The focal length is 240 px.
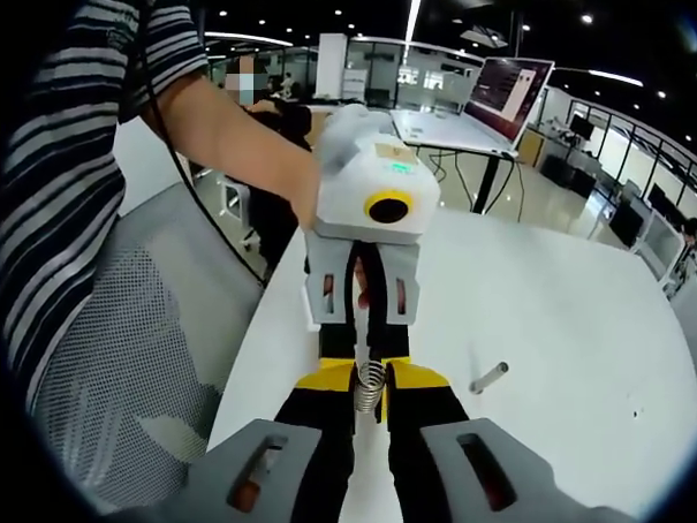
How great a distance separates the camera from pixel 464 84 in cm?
344.6

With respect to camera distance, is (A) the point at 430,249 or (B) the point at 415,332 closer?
(B) the point at 415,332

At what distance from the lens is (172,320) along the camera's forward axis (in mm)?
188

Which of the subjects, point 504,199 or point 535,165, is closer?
point 504,199

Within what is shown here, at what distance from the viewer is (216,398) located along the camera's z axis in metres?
0.21

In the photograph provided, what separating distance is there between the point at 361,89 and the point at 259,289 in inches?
199.05

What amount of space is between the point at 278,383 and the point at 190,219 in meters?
0.19

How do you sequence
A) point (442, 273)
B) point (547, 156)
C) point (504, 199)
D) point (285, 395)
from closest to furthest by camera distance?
point (285, 395)
point (442, 273)
point (504, 199)
point (547, 156)

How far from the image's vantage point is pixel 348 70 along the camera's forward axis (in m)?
3.80

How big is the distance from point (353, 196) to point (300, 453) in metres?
0.12

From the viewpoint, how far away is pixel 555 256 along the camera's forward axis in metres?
0.38

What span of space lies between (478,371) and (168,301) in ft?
1.09

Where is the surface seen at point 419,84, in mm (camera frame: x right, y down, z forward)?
(1333, -3444, 3682)

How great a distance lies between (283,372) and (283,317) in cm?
7.1

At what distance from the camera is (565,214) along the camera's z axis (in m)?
2.28

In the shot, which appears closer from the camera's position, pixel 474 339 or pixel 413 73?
pixel 474 339

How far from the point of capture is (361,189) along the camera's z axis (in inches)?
4.91

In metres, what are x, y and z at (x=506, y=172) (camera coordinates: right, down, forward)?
(2.402, -1.376, 2.993)

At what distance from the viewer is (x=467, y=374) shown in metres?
0.22

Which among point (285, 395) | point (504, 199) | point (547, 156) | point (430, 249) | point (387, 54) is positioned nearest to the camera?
point (285, 395)

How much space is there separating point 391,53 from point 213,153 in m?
5.18

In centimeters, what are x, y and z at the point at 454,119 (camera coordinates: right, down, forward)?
(30.8, -42.2, 58.3)

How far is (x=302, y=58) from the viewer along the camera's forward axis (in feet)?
11.96
